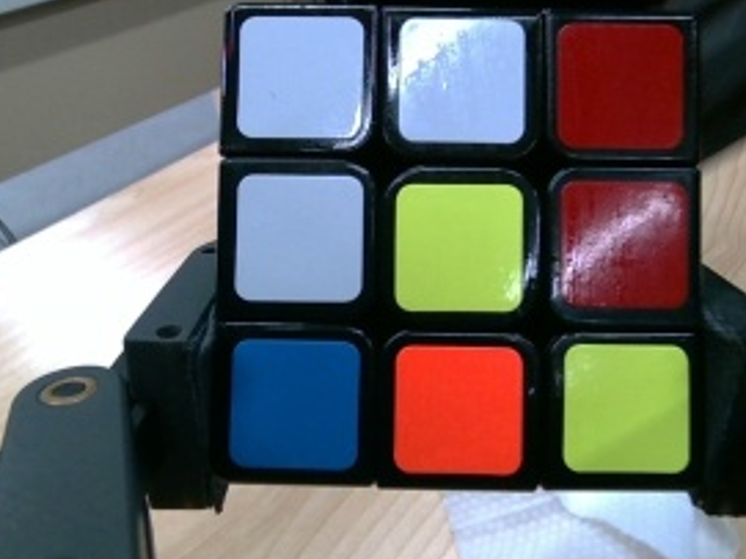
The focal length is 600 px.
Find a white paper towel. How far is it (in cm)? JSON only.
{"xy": [549, 543], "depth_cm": 20.1}
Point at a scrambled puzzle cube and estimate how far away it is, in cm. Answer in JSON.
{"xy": [458, 342], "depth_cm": 7.7}
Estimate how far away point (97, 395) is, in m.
0.070
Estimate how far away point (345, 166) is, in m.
0.077
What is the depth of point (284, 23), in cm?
7.6
